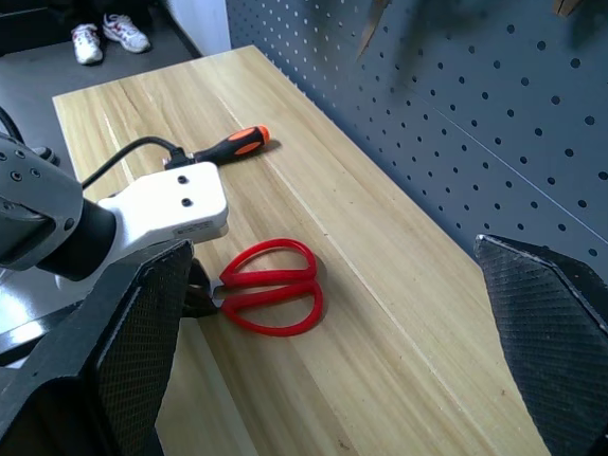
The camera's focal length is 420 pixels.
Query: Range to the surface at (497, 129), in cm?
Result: approximately 31.5 cm
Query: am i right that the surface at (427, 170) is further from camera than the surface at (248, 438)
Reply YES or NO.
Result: YES
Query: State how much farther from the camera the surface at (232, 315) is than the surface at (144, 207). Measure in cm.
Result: approximately 8.7 cm
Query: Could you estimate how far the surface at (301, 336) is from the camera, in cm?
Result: approximately 32.9 cm
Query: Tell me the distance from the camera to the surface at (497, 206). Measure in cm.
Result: approximately 35.2 cm
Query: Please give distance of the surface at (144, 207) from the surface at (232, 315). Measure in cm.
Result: approximately 12.6 cm
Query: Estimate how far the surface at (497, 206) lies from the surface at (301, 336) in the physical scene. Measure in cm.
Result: approximately 19.7 cm
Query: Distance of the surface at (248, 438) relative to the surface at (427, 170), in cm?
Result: approximately 28.8 cm
